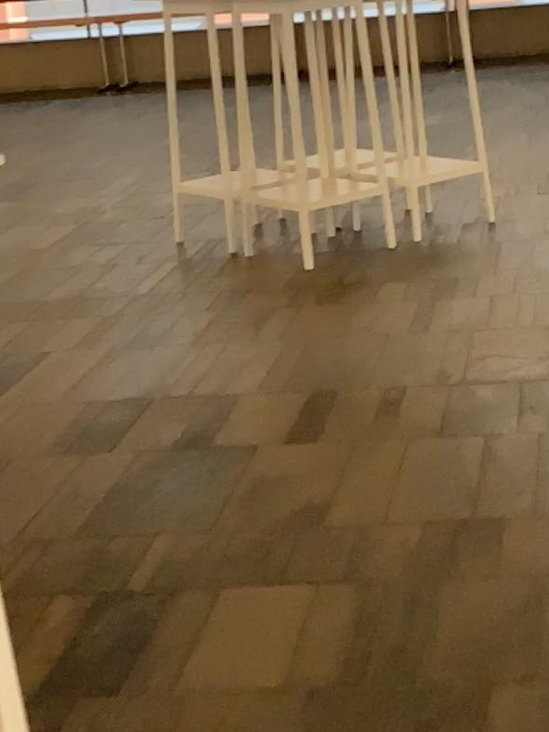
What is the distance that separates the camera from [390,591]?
333 cm

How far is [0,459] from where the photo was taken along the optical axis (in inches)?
175

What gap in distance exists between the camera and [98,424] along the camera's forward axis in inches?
183

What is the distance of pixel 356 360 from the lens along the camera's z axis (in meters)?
4.97

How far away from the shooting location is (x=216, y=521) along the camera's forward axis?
3.83m
